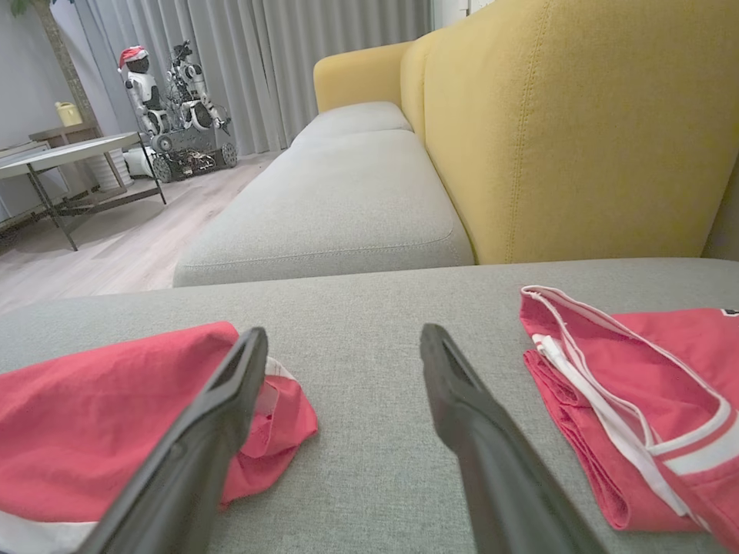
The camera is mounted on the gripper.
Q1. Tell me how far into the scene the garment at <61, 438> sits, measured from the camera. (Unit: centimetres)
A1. 22.0

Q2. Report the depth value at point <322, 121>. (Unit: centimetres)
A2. 228.3

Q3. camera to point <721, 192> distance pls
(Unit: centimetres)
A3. 54.1

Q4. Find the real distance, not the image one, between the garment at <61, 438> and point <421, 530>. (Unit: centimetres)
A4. 23.3

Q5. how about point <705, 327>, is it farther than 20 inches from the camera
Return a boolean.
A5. false

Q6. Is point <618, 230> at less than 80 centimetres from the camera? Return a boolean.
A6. true

